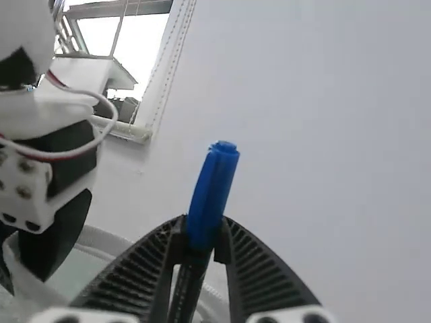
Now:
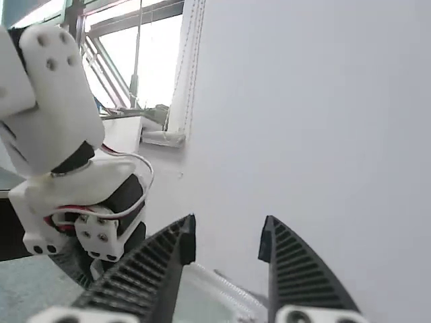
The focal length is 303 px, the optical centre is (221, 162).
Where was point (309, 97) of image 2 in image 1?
[290, 110]
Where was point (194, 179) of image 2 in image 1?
[155, 180]
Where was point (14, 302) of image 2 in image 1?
out of view
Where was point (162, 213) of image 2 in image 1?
[111, 214]
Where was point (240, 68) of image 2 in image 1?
[222, 71]
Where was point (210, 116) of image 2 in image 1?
[183, 115]
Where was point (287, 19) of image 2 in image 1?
[278, 29]
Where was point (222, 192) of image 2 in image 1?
[183, 198]
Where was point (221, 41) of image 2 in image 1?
[207, 41]
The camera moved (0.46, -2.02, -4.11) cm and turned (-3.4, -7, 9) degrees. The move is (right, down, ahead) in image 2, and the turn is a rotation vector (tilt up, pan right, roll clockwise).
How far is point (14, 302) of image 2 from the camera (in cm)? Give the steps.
Match in image 1: out of view, so can't triangulate
Depth by eye ≈ 40.4 cm
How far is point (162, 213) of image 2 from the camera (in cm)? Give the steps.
Match in image 1: (111, 214)
Lens distortion: small
Without the rotation = (111, 214) rotated by (3.4, 7, -9) degrees = (160, 207)
Parallax in y = 207 − 213 = -6 px, too small to triangulate
Depth by eye ≈ 65.0 cm
